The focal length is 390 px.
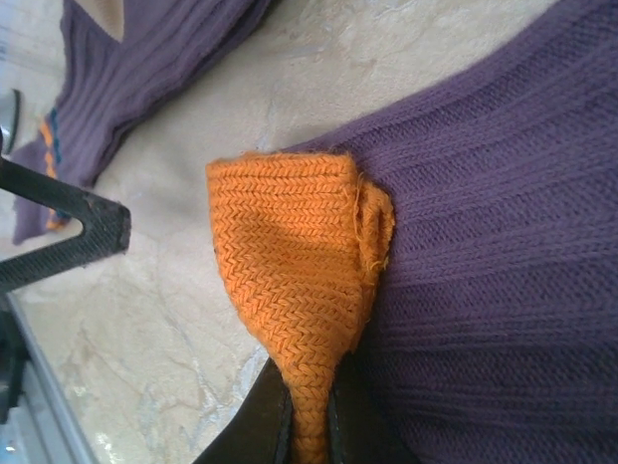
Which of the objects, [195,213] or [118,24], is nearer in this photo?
[195,213]

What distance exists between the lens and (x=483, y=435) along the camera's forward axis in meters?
0.08

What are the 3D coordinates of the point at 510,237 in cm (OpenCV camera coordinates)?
(4.0, 0.1, 7.8)

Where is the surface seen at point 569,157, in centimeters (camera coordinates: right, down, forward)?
(4.9, -1.4, 7.3)

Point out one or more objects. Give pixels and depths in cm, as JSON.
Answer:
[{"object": "orange cuff", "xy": [289, 260], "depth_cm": 8.5}]

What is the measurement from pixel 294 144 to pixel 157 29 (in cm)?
10.8

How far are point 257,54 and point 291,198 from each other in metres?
0.08

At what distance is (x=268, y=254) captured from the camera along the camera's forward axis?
0.09m

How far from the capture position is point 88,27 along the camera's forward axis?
21.3 centimetres

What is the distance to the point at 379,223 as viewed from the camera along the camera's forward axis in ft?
0.30

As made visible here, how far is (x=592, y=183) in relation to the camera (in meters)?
0.07

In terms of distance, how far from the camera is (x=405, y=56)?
0.10m

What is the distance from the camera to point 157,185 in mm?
185

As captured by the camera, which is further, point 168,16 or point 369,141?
point 168,16

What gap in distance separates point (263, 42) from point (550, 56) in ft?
0.31

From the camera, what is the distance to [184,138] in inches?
6.76

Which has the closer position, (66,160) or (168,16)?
(168,16)

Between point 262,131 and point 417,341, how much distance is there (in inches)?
3.38
